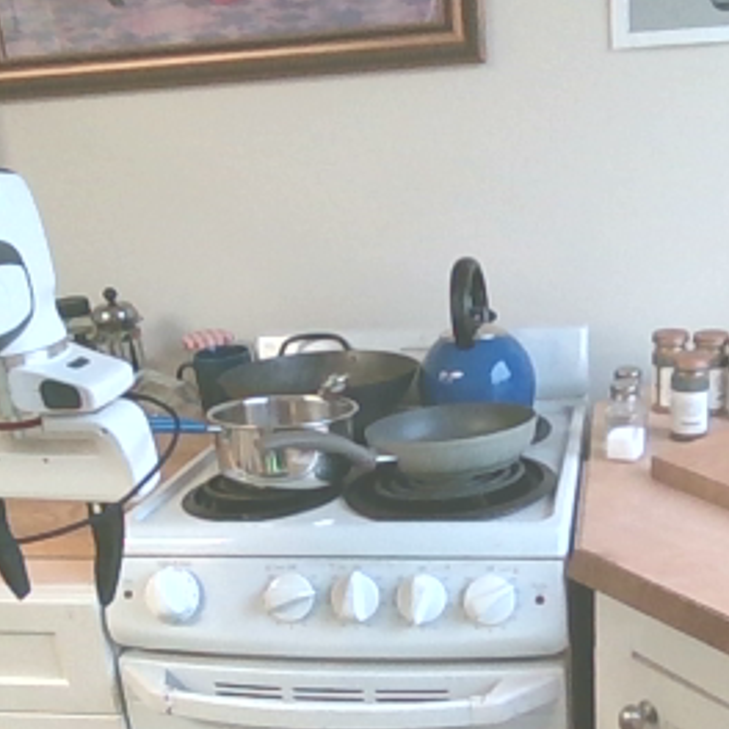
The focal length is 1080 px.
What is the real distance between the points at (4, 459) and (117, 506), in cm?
9.4
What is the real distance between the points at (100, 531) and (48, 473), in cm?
6.1
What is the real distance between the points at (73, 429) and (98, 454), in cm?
2.6
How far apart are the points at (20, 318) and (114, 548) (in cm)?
21.7
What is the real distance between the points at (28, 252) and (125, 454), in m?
0.160
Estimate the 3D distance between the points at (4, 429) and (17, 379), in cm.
5.1
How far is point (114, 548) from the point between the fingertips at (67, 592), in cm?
7.1
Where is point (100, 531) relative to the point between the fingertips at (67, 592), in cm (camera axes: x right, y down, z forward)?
4.4, -5.3, -5.1
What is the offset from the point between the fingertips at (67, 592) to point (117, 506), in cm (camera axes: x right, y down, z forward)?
5.5, -7.3, -4.5
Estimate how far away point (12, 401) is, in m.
0.803
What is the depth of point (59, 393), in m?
0.799
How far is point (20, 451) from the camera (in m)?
0.849
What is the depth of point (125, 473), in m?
0.828
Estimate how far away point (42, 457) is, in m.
0.845
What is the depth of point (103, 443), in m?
0.822
